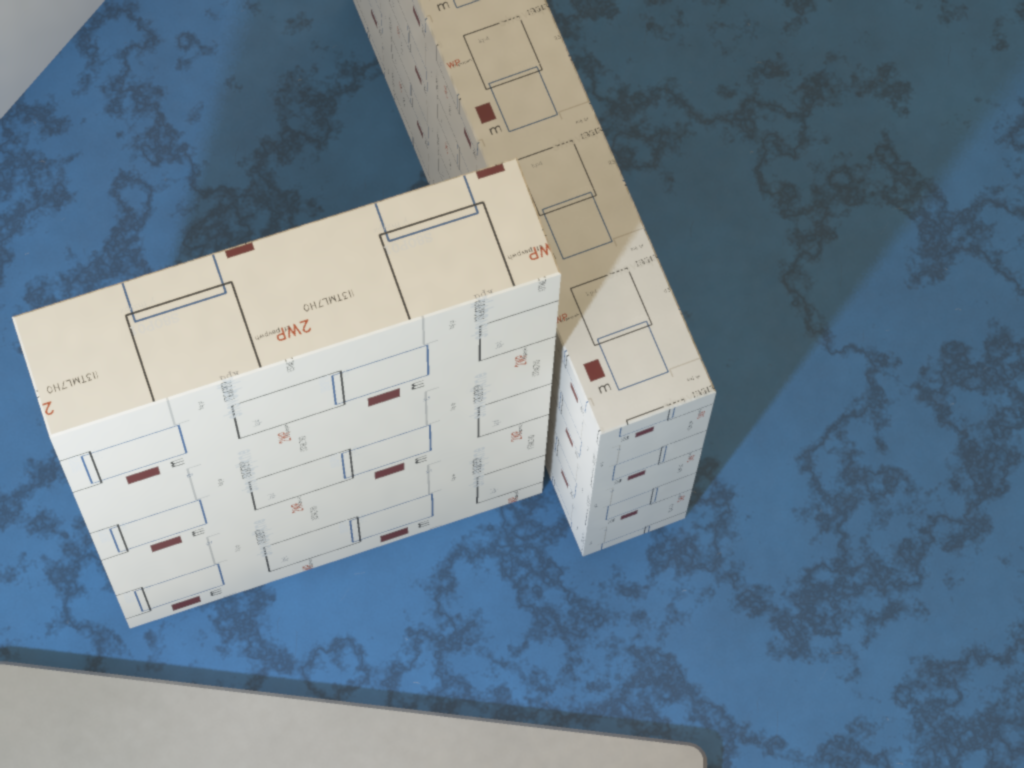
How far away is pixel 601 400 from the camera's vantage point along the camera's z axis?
4.127 feet

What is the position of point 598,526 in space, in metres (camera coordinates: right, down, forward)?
(0.039, 0.065, 1.390)

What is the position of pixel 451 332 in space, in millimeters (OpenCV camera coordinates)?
(-23, -20, 1185)

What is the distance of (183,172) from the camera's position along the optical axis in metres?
1.490

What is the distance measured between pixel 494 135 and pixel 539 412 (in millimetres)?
122

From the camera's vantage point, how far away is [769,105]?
1.506m

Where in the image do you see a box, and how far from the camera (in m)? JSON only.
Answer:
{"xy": [305, 391], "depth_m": 1.191}

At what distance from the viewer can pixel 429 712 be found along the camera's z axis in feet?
4.579

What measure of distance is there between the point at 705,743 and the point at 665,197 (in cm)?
27.0

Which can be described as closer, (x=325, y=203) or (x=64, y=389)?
(x=64, y=389)

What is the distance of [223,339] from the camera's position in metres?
1.154

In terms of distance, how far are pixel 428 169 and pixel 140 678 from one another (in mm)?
281

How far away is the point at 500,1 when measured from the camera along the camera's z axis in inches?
51.77

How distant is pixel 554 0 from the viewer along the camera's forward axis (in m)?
1.523

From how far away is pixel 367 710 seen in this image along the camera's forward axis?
1.394m

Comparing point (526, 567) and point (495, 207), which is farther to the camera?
point (526, 567)

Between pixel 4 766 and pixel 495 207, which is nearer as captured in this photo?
pixel 495 207

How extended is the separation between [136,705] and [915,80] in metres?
0.489
